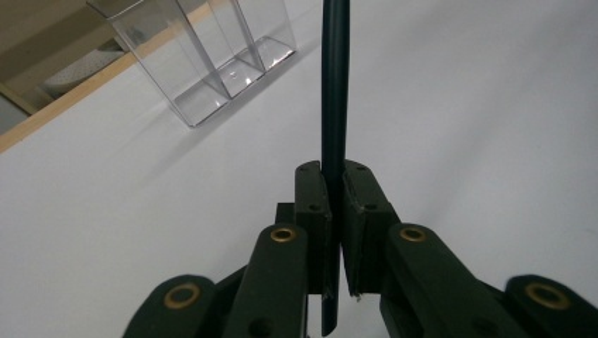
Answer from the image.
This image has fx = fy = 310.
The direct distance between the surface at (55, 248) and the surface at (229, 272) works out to 15 cm.
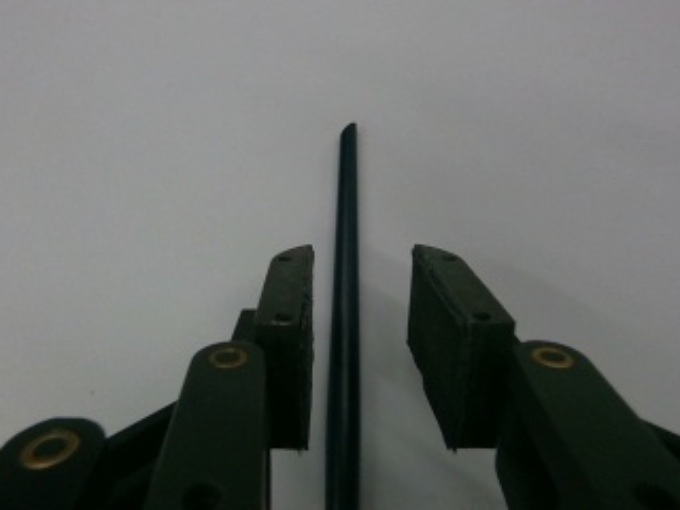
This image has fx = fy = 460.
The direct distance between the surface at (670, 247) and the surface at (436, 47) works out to 10 cm.
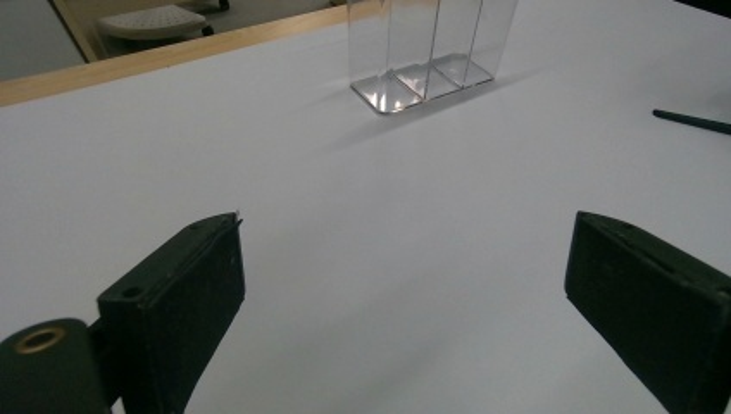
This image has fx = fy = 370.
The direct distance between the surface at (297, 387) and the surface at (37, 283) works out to 15 cm.
